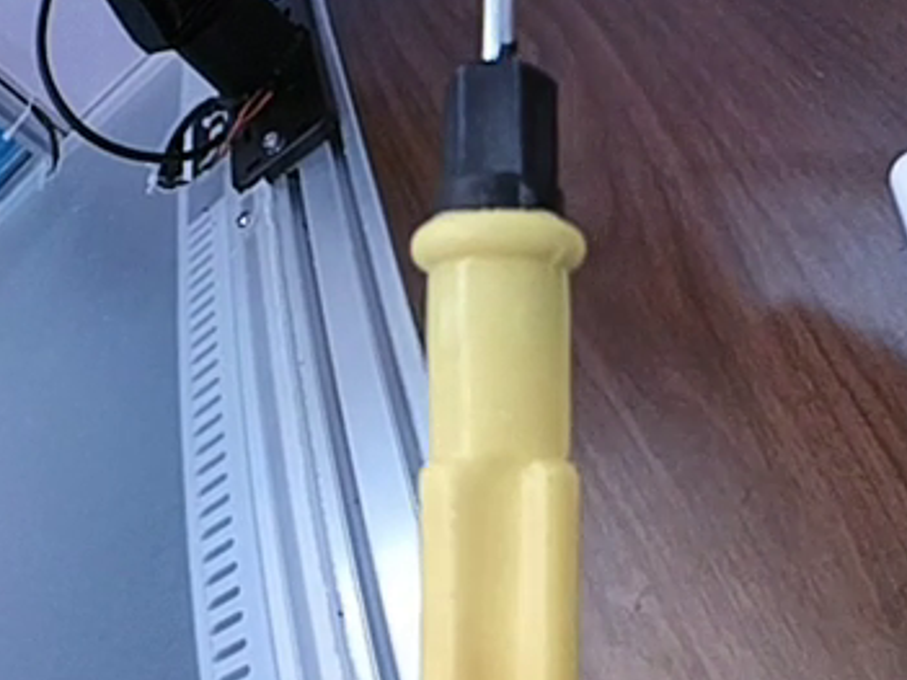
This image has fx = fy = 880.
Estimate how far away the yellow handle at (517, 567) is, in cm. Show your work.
True span ~ 1.5 cm
Opposite edges: (425, 567), (577, 567)
Span in the image = 577 - 425 = 152 px
Depth = focal length * true span / span in the image = 880 * 1.5 / 152 = 8.7 cm
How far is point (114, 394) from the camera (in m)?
0.440
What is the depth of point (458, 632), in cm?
8.0
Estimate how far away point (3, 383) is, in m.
0.535
